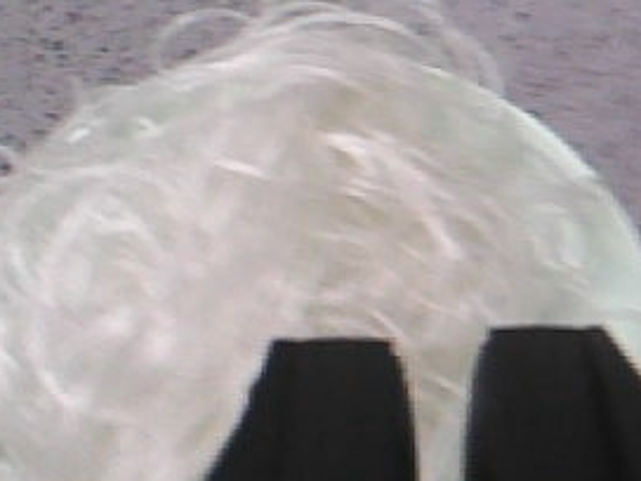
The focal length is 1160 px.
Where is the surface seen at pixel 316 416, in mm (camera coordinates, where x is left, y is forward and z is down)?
(0, 95, 14)

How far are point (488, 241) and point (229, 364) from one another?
0.061m

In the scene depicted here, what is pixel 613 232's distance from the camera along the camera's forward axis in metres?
0.296

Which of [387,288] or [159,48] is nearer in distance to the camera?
[387,288]

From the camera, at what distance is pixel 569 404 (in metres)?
0.097

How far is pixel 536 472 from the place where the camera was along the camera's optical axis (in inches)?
3.50

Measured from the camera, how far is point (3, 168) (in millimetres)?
323

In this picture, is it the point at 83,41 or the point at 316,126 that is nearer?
the point at 316,126

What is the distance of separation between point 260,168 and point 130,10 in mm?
116

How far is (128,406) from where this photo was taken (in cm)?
24.2

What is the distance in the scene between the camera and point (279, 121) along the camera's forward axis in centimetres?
24.6

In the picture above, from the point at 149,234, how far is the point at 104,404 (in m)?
0.035

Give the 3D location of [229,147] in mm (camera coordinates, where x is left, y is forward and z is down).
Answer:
(19, 246, -20)

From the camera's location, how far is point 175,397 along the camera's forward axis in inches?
9.41

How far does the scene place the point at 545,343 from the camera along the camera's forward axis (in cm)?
10.5

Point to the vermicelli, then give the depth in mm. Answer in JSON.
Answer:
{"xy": [187, 274], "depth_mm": 240}

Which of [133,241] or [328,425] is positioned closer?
[328,425]
